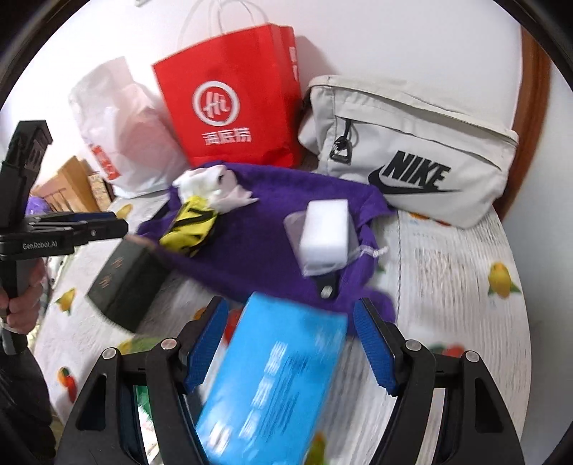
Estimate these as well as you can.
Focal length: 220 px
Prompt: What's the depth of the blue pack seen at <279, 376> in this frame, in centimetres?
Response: roughly 14.1 cm

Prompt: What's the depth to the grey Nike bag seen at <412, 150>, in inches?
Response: roughly 9.3 in

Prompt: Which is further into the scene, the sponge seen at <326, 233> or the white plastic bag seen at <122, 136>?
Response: the white plastic bag

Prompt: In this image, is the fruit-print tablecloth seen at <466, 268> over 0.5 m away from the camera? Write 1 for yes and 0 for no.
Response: 0

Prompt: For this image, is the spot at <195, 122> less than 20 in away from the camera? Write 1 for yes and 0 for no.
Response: 1

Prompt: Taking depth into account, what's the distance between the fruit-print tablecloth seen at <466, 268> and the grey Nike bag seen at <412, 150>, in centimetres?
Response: roughly 17.7 cm

